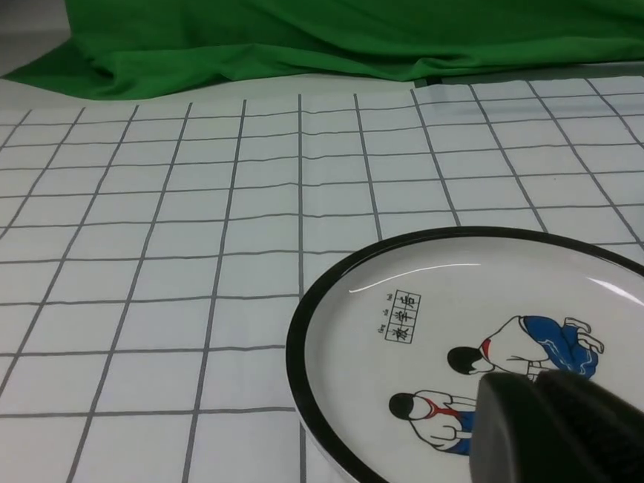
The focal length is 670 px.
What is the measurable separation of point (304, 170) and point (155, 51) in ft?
0.736

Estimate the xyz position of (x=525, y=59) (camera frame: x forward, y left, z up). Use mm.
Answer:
(601, -175, 157)

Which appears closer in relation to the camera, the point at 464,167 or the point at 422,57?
the point at 464,167

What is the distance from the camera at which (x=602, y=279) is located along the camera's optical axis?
341mm

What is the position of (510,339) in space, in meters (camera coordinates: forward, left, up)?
(0.321, -0.088, -0.046)

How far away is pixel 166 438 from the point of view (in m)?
0.282

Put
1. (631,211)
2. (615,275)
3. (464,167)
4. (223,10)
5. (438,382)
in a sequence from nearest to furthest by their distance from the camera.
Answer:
(438,382) → (615,275) → (631,211) → (464,167) → (223,10)

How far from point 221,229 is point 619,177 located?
260mm

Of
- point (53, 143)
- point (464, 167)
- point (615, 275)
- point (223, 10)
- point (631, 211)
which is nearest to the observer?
point (615, 275)

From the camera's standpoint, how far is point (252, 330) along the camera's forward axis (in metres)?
0.337

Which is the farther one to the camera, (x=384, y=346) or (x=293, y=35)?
(x=293, y=35)

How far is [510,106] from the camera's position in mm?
546

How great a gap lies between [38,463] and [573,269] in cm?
26.8

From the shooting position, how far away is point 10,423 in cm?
29.0

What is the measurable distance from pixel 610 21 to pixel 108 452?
551 millimetres

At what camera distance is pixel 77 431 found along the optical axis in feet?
0.938

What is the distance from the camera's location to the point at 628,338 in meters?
0.318

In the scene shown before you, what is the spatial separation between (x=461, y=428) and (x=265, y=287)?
0.133 m

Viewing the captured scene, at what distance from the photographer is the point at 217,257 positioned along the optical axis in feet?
1.279

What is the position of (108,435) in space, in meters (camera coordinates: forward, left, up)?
(0.283, 0.092, -0.084)

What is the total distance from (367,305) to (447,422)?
7.7 centimetres

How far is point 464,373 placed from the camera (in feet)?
0.994
